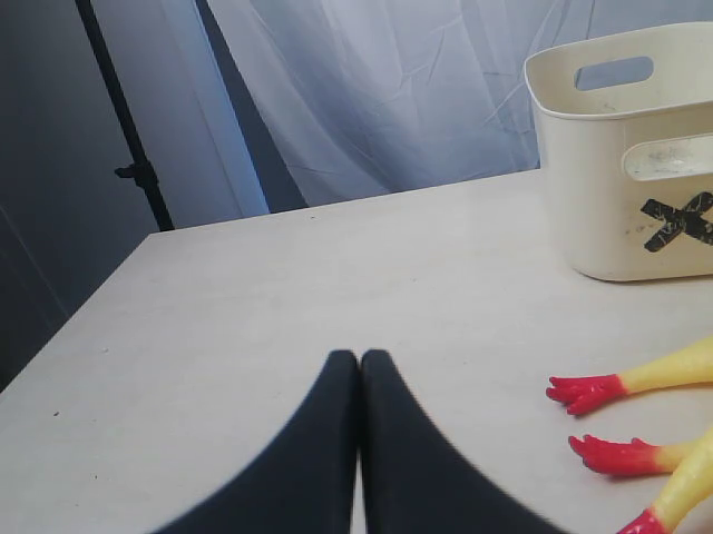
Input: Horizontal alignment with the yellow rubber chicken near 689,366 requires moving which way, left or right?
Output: Should be right.
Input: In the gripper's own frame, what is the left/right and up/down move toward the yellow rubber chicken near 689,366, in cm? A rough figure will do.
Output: It's 20 centimetres to the right and 11 centimetres down in the gripper's frame.
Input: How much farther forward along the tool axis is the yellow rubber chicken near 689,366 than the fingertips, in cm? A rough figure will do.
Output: 19 centimetres more.
